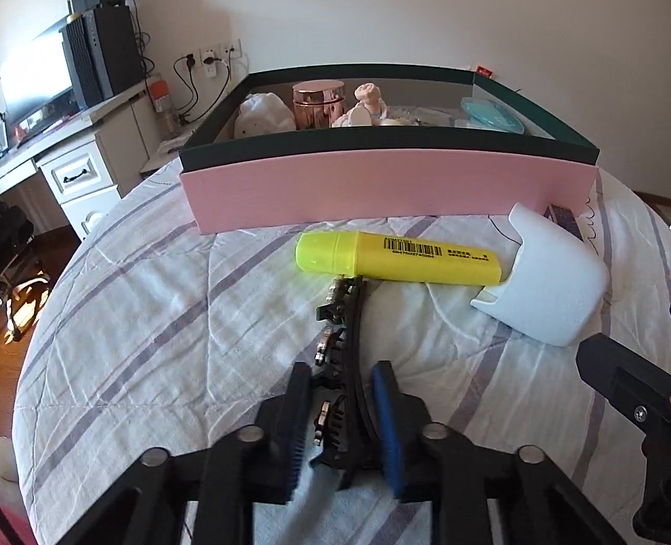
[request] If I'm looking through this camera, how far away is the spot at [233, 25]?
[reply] 0.95 m
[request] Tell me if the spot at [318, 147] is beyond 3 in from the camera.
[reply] Yes
